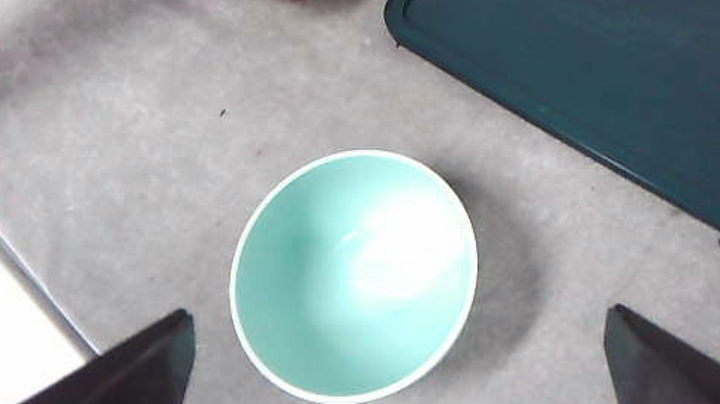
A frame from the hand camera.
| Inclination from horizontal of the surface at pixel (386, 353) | 49° |
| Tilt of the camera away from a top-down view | 27° |
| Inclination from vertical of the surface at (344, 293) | 66° |
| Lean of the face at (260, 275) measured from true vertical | 24° |
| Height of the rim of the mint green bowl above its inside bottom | 0.059 m |
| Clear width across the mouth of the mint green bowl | 0.111 m |
